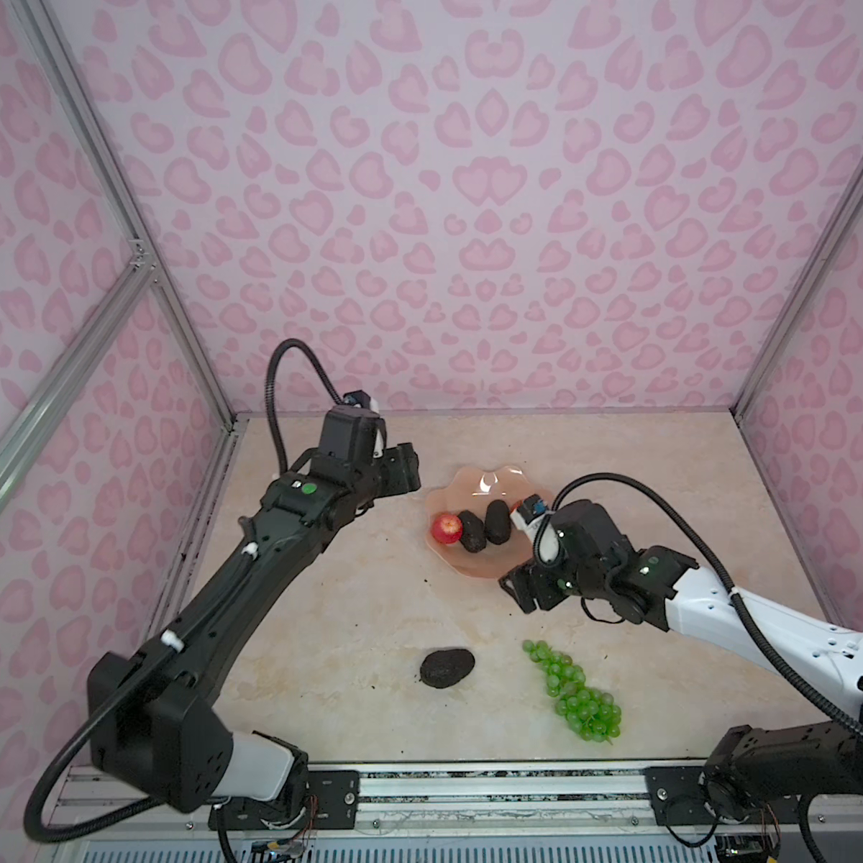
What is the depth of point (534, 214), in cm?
93.5
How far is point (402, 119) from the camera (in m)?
0.823
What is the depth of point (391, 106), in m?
0.811
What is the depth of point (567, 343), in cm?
113.1
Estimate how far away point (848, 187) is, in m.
0.879
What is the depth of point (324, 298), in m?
1.043
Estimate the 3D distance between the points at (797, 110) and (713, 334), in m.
0.402
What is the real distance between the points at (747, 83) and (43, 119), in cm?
99.4
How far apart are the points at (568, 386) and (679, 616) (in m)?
0.740
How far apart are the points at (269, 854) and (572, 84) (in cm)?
116.5
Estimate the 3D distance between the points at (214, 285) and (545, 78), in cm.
67.1
